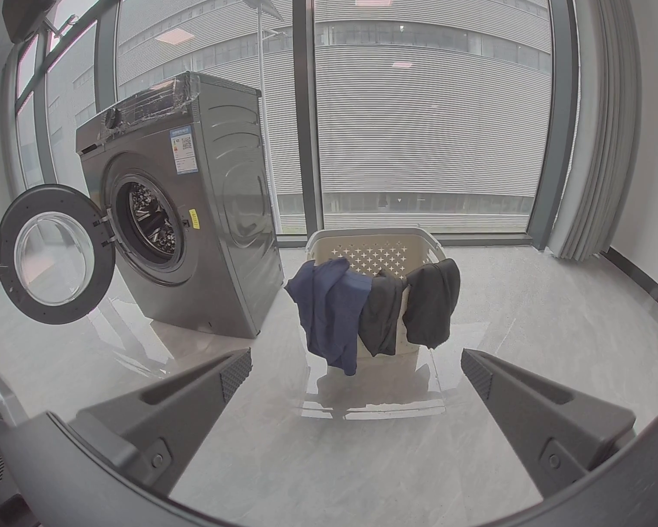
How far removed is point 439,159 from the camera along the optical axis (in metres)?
1.084

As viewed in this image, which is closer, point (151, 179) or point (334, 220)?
point (151, 179)

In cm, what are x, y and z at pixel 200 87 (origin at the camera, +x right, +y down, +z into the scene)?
(-31.7, -40.1, 39.4)

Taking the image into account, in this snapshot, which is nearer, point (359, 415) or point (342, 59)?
point (359, 415)

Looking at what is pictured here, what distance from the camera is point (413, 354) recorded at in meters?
0.705

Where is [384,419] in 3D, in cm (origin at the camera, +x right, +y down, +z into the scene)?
(14.2, 43.2, 54.0)

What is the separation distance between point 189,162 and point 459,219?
1422 millimetres

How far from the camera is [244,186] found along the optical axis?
0.683m

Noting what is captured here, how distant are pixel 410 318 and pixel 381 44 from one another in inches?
49.82

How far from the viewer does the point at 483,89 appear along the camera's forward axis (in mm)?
820

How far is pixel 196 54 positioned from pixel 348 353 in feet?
5.560

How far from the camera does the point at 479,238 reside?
1.247m

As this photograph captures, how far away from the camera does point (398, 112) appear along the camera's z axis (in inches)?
38.66

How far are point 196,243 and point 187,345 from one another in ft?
1.521

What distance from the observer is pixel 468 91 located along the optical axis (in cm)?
84.5

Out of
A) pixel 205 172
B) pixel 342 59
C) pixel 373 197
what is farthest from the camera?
pixel 373 197

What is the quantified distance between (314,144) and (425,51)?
0.781 metres

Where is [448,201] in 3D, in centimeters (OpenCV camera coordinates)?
(72.5, -36.8, 121.6)

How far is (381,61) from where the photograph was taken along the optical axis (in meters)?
0.844

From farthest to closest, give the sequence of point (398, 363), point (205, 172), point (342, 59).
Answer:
point (342, 59) > point (398, 363) > point (205, 172)

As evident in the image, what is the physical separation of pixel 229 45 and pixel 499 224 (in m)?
2.014

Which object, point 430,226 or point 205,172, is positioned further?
point 430,226

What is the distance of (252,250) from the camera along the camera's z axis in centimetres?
77.2
